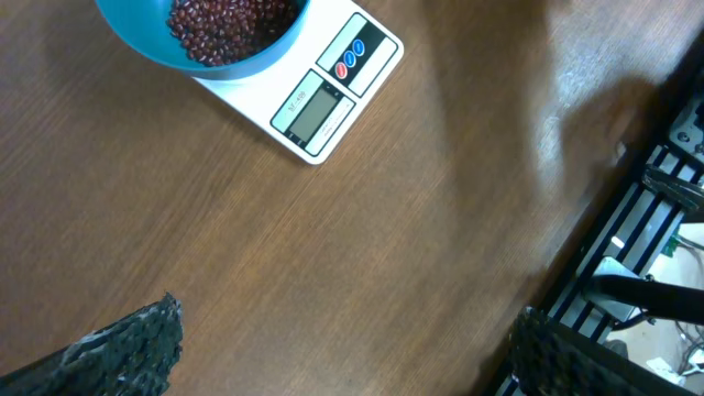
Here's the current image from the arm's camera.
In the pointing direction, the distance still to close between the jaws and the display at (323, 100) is 28 cm.
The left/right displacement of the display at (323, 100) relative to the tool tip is 3 cm left.
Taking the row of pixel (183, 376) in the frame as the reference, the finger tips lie above it.
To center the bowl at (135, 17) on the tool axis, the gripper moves 18 cm left and 8 cm up.
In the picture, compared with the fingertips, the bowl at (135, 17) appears higher.
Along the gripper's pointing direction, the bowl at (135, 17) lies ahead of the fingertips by 25 cm.
